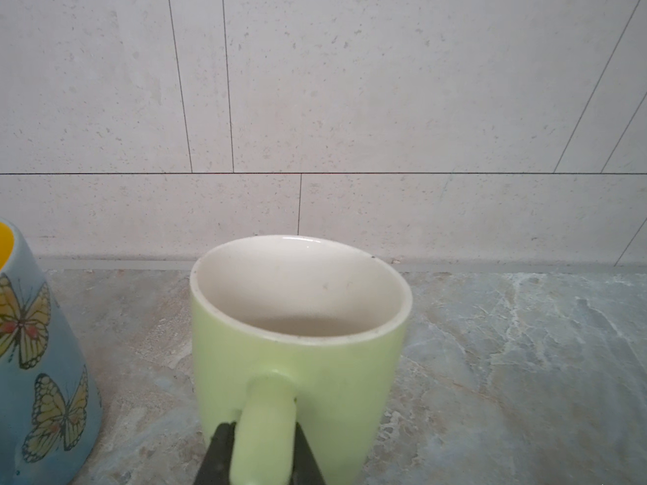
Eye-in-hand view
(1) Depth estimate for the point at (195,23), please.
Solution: 22.6 cm
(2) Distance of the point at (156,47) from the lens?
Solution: 22.9 cm
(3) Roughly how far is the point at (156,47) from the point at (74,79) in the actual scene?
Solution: 7.1 cm
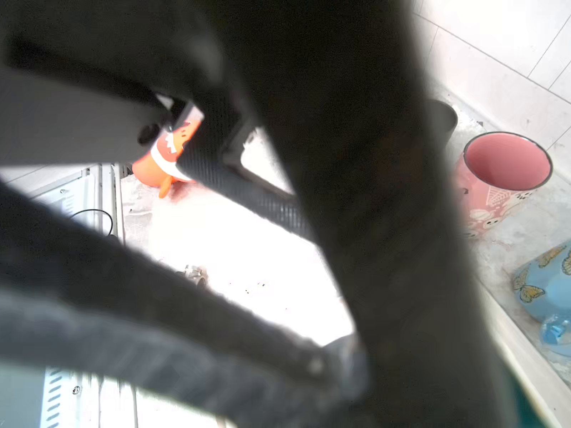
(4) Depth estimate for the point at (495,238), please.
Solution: 35.7 cm
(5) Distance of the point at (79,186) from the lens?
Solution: 54.2 cm
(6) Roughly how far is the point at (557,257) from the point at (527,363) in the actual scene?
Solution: 12.2 cm
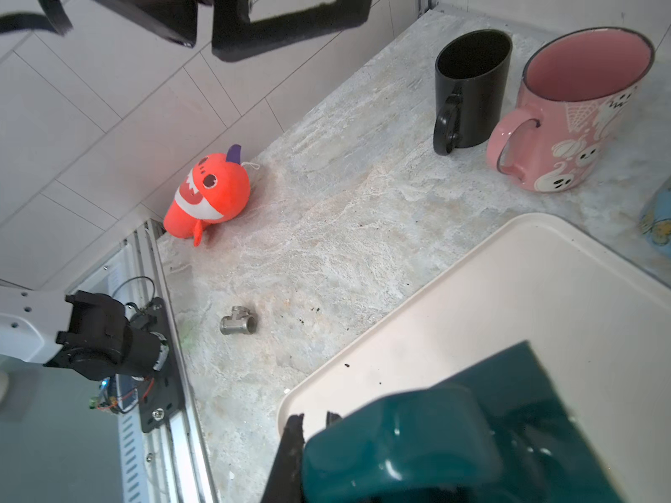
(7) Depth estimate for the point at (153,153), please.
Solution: 54.1 cm
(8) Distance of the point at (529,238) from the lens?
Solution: 33.2 cm
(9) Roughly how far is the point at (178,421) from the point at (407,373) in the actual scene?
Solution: 31.6 cm
